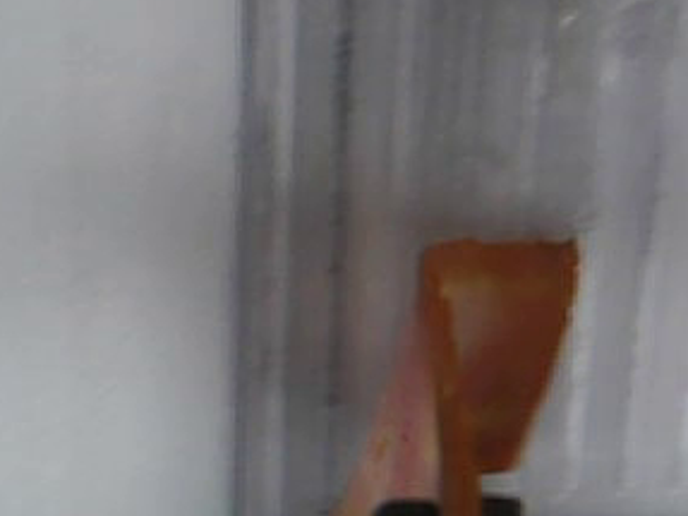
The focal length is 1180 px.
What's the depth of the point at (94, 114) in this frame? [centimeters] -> 19.2 centimeters
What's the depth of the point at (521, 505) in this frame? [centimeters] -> 21.7 centimeters
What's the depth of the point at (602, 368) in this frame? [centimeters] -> 21.2 centimeters
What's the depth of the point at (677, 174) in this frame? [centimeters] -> 20.3 centimeters
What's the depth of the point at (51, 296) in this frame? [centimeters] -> 19.9 centimeters
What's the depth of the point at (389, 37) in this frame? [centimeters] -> 19.3 centimeters
